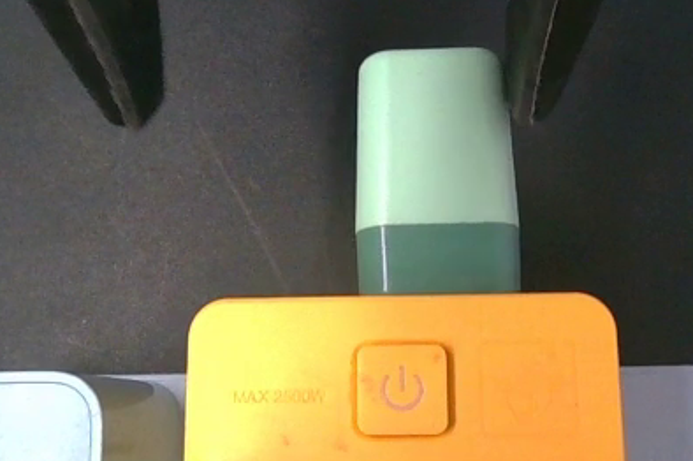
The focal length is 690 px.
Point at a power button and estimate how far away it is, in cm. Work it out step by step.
Location: (401, 377)
Opposite edges: (401, 343), (401, 435)
Size in the image = 435 − 343 = 92 px
Real size ≈ 1.2 cm
Distance = focal length × real size / size in the image = 690 × 1.2 / 92 = 9.0 cm
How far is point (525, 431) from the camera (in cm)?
9.1
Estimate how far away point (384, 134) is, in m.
0.115
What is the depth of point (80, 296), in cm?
18.1
